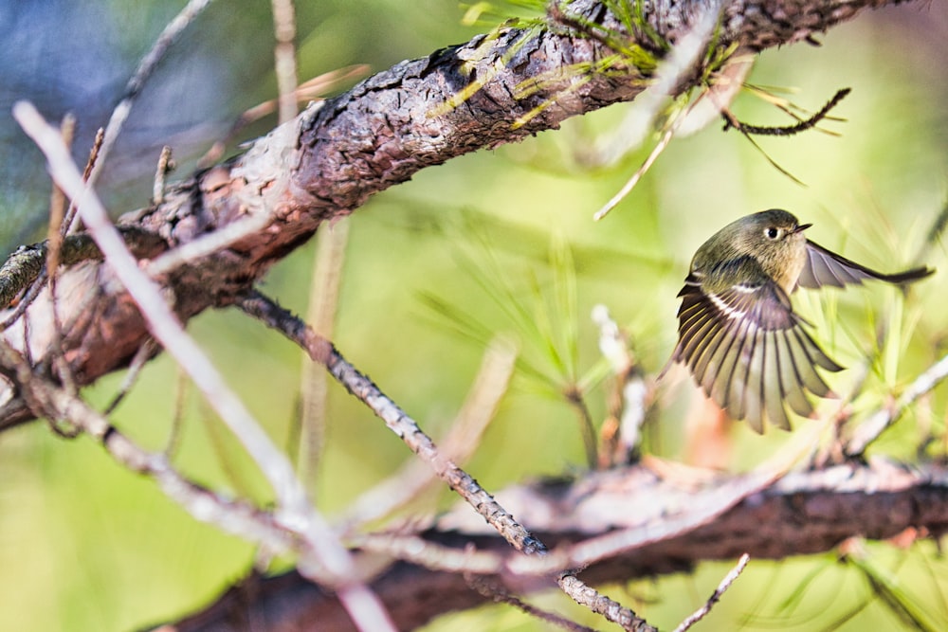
When the thin twig near <391, 417> and the spot at <759, 19> are compared by distance to the camera, the closer is the spot at <759, 19>.
The spot at <312, 193> appears at a camera distance of 14 inches.
The thin twig near <391, 417> lies at a distance from the spot at <449, 92> of about 4 inches.
Measured from the camera, the spot at <794, 23> is 11 inches away.
The spot at <449, 92> is at a depth of 13 inches.
